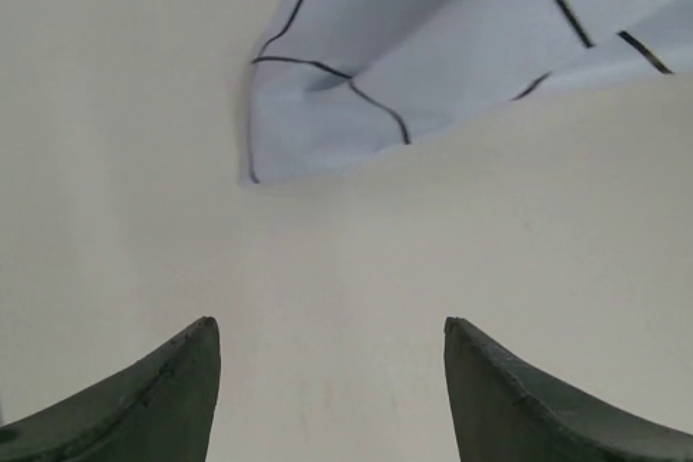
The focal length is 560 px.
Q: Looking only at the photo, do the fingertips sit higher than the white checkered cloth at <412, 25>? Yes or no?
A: no
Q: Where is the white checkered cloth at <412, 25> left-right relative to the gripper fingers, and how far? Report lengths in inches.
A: 1.5 inches to the right
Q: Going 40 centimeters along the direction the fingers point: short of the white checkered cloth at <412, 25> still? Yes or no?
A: no
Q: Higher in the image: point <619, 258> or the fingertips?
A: point <619, 258>
